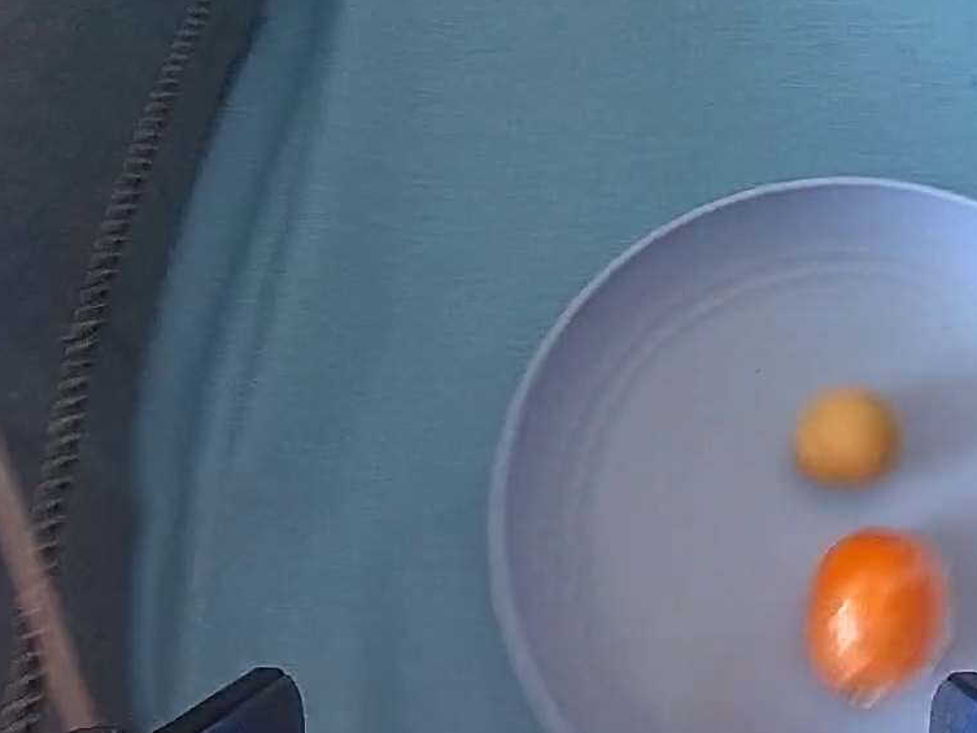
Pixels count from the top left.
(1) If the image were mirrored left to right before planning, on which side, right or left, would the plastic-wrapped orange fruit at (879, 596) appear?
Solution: left
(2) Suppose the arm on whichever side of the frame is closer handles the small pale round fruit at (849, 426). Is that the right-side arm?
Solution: yes
